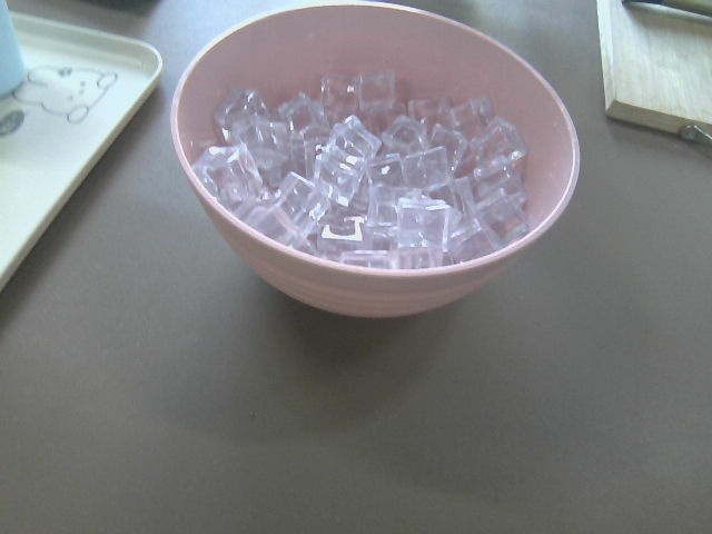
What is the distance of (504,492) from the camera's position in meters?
0.252

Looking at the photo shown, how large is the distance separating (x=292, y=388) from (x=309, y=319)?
38 mm

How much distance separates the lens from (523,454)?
262 mm

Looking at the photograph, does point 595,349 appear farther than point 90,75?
No

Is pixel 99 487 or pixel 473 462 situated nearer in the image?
pixel 99 487

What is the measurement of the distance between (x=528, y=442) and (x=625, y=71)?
0.324m

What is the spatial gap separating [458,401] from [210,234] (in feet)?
0.525

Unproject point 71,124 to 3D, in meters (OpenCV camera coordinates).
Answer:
(-0.176, -0.090, 0.319)

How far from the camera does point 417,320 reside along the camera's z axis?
0.930ft

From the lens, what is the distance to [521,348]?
28.8cm

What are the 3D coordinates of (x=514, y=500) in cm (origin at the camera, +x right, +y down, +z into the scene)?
(7.7, 11.2, 25.2)

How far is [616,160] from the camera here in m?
0.371

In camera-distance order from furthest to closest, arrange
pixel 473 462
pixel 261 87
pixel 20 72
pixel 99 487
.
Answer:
1. pixel 20 72
2. pixel 261 87
3. pixel 473 462
4. pixel 99 487

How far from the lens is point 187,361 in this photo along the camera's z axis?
251 millimetres

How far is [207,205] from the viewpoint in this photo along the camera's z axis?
20.6 centimetres

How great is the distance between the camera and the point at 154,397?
24.1 centimetres

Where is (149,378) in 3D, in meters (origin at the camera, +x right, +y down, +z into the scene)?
(-0.098, 0.051, 0.244)

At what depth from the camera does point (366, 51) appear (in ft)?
1.001

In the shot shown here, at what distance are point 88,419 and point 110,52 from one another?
0.823 feet

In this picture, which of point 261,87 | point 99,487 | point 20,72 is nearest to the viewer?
point 99,487

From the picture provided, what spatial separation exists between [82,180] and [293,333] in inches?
5.73

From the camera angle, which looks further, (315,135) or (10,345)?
(315,135)

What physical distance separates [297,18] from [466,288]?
178 mm
